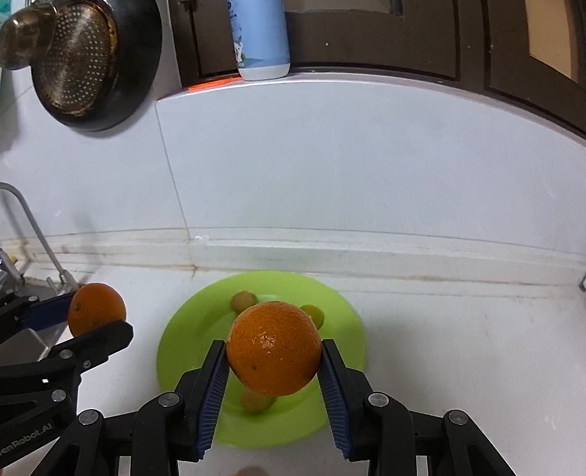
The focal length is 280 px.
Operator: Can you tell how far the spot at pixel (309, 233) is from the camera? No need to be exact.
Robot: 36 centimetres.
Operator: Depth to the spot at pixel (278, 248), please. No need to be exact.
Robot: 36 centimetres.
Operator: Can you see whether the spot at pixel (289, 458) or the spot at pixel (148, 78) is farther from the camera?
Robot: The spot at pixel (148, 78).
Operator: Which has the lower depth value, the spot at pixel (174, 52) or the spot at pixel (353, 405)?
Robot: The spot at pixel (353, 405).
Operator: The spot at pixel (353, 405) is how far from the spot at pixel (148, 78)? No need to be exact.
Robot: 33 centimetres.
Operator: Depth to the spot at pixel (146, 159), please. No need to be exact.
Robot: 31 centimetres.
